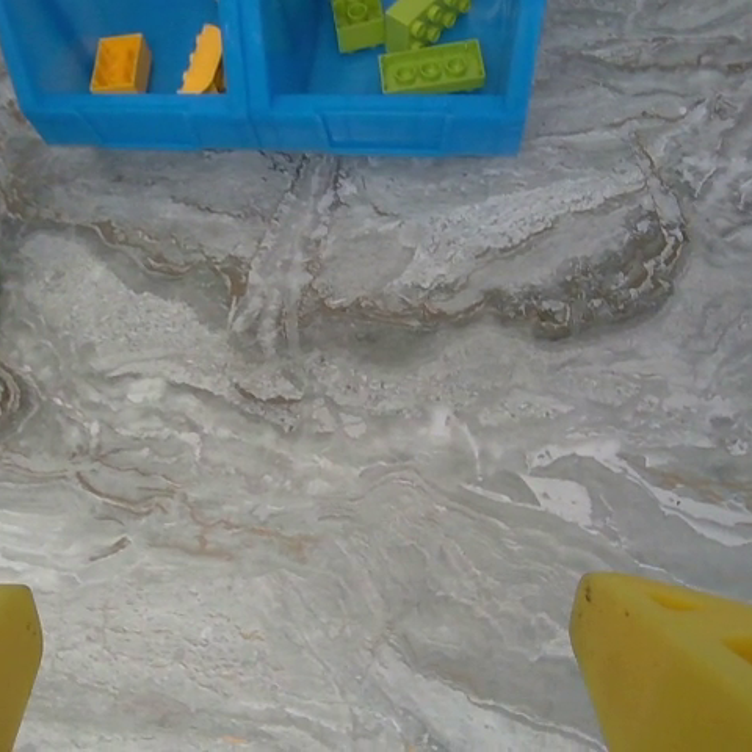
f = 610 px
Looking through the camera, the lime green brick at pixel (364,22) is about 39.8 centimetres away.
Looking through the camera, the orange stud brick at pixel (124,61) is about 42.5 centimetres away.
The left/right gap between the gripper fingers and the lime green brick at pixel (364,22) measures 4.4 centimetres to the right.
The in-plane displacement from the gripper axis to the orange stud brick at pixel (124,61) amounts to 12.1 centimetres to the left and 9.0 centimetres up.
